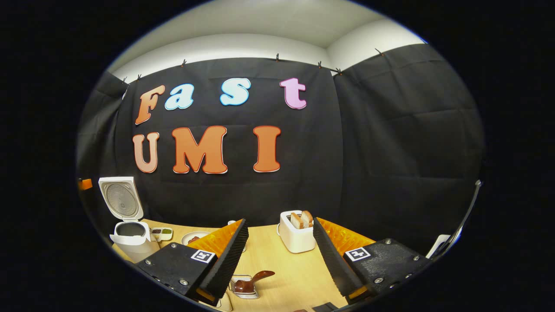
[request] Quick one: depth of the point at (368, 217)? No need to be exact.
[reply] About 664 mm.
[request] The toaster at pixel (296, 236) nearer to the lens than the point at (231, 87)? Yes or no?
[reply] Yes.
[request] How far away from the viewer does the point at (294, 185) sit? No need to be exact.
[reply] About 862 mm.
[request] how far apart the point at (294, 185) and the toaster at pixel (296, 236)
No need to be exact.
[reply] About 432 mm.
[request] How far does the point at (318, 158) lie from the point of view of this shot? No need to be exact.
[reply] About 892 mm.
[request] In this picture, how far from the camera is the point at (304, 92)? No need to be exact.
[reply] About 872 mm.
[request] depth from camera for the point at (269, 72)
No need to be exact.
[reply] About 800 mm.
